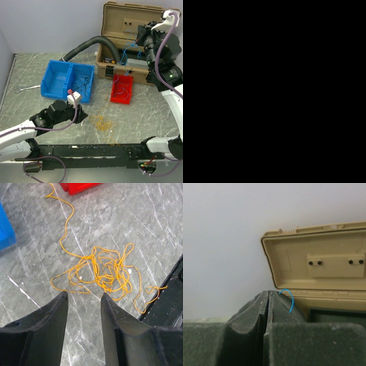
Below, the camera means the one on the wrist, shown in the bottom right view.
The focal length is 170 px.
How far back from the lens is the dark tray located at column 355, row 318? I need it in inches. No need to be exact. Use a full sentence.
The distance between the lens and the dark tray located at column 355, row 318 is 23 inches.

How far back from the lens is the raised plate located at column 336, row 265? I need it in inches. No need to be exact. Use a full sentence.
The distance between the lens and the raised plate located at column 336, row 265 is 21 inches.

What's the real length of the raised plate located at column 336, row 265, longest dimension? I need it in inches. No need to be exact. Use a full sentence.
The actual length of the raised plate located at column 336, row 265 is close to 7 inches.

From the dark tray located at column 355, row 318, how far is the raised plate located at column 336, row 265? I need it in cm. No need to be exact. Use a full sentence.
Taking depth into account, the dark tray located at column 355, row 318 and the raised plate located at column 336, row 265 are 21 centimetres apart.

